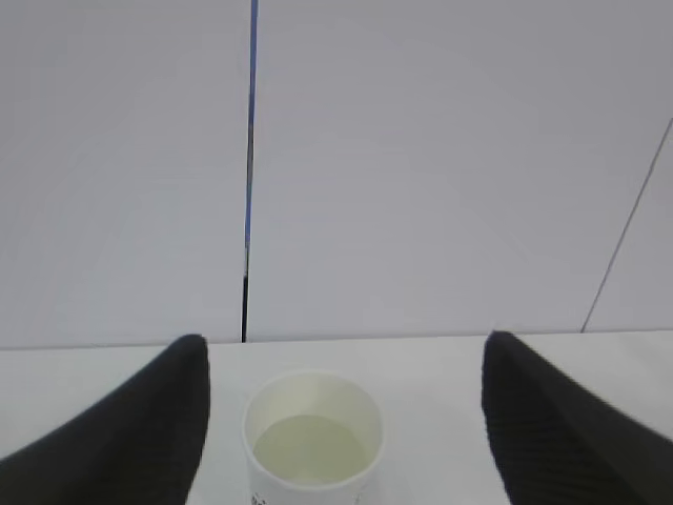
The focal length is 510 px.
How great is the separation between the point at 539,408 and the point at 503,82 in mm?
475

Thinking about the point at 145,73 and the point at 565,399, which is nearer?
the point at 565,399

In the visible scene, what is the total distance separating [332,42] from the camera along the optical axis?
18.11 inches

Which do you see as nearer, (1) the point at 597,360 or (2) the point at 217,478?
(2) the point at 217,478

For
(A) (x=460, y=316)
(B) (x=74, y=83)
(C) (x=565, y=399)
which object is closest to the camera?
(C) (x=565, y=399)

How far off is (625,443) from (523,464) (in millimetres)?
22

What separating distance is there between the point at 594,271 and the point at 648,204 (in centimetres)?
10.1

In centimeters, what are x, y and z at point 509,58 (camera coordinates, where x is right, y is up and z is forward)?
(16.2, 17.2, 49.7)

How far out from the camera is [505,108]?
521 mm

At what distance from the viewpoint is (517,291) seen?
0.641 m

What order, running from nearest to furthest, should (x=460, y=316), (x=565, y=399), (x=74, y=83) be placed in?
(x=565, y=399), (x=74, y=83), (x=460, y=316)

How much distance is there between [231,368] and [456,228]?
0.292 meters

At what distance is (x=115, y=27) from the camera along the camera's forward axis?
42.5 cm

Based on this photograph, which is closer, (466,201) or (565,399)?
(565,399)

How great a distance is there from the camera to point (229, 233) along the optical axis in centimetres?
53.4

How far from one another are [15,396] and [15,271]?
0.118 m

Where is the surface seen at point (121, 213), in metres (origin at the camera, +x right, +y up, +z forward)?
(-0.213, 0.024, 0.504)

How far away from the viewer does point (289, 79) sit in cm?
47.0

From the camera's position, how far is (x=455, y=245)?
23.38 inches

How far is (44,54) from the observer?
42.5 cm

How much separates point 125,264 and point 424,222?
318 millimetres

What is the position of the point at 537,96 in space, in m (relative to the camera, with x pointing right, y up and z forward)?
(0.198, 0.142, 0.521)

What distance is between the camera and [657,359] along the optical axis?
67.8 cm
